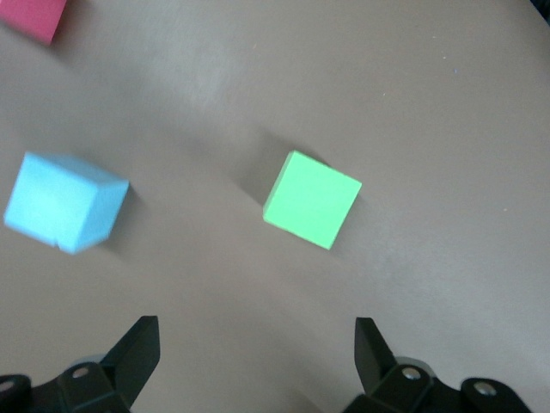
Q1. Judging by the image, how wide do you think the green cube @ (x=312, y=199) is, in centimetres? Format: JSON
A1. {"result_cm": 6.3}

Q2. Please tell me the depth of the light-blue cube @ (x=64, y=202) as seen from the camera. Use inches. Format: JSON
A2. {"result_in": 10.4}

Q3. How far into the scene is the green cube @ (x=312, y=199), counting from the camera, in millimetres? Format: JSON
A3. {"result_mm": 265}

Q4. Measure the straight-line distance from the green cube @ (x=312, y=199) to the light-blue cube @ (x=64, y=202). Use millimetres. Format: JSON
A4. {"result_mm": 198}

